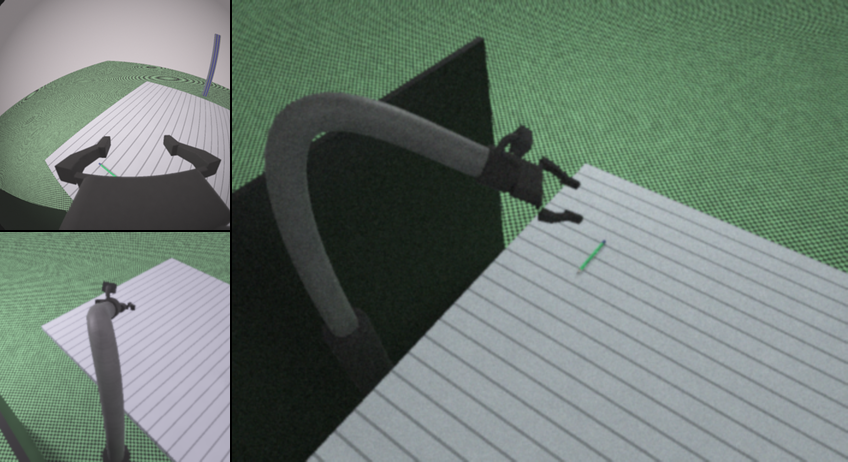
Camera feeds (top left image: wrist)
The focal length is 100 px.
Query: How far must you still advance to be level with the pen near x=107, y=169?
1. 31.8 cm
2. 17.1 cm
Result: 2. 17.1 cm
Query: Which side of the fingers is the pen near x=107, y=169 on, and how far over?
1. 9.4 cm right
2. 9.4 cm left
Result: 2. 9.4 cm left
